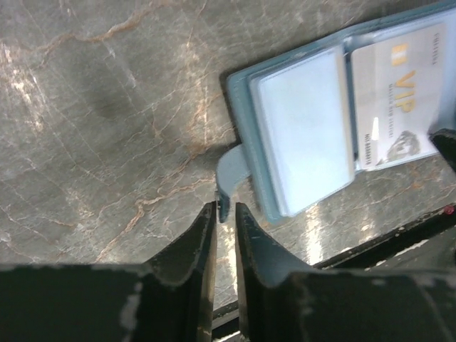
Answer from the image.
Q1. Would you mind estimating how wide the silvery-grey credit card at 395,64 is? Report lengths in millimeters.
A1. Just about 57 mm.

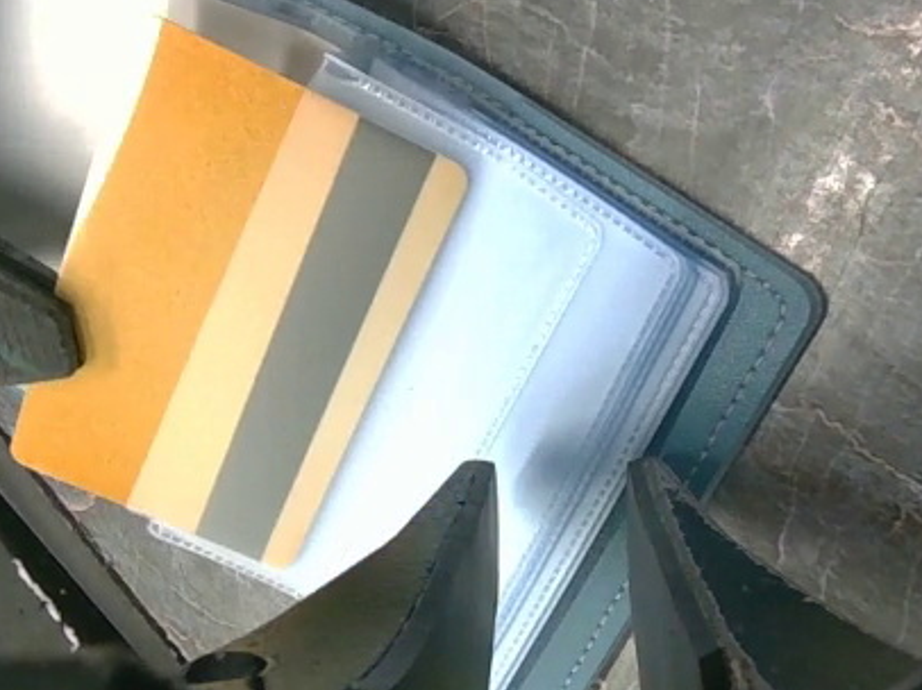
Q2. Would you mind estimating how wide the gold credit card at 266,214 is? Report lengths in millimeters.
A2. Just about 53 mm.

